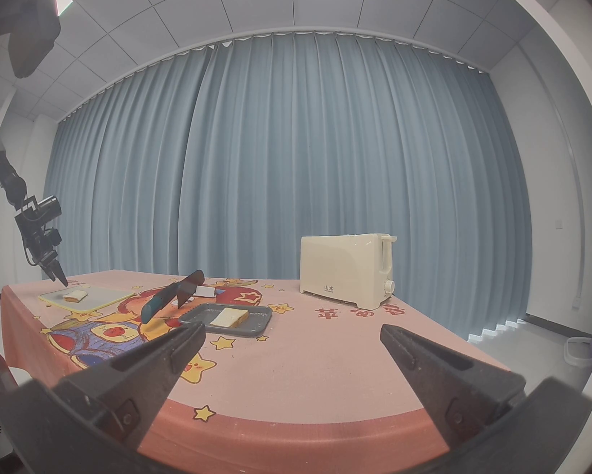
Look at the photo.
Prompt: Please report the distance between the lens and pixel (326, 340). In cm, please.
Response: 26.2 cm

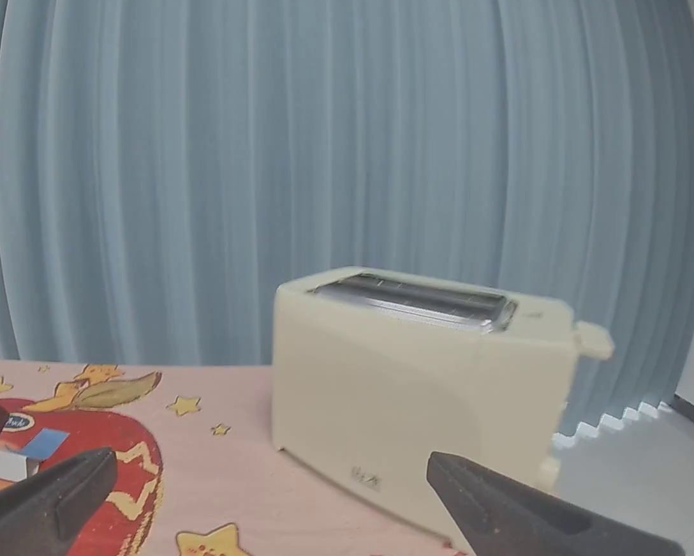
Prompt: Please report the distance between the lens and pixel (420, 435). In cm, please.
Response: 20.4 cm

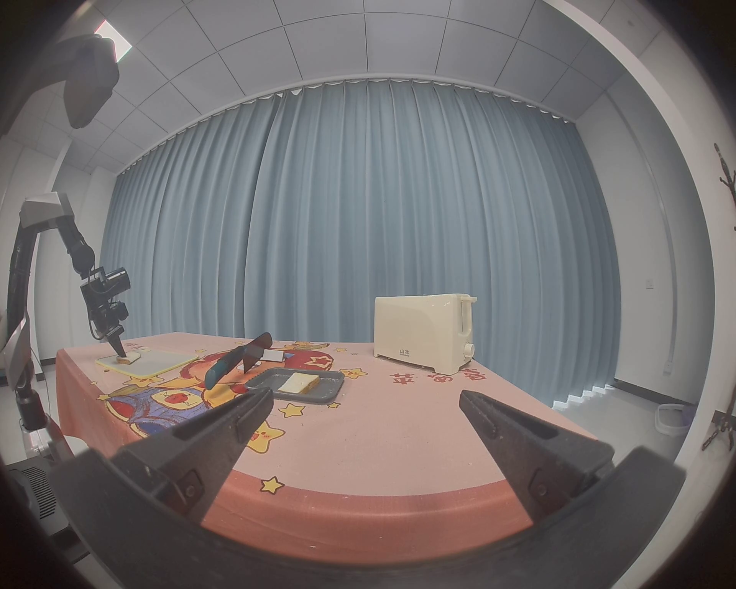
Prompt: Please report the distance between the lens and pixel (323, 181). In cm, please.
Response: 123.6 cm

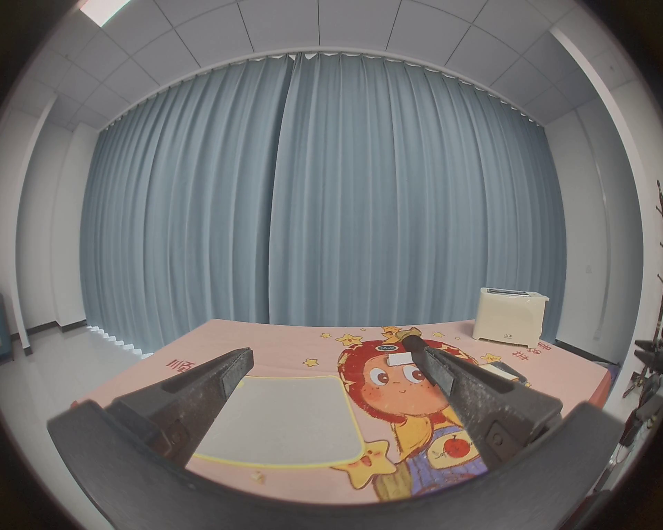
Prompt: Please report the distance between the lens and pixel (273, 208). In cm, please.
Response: 105.5 cm

